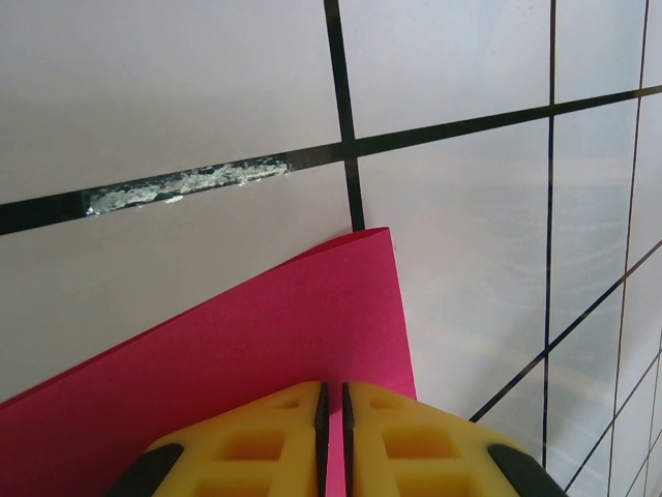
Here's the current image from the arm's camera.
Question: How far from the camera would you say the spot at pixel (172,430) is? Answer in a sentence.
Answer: That's 0.072 meters.

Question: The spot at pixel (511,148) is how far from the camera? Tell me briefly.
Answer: Somewhere near 0.133 meters.

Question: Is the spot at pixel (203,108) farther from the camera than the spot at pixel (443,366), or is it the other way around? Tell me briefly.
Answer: The spot at pixel (443,366), by depth.

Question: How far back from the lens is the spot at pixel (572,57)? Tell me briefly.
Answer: About 0.152 meters.

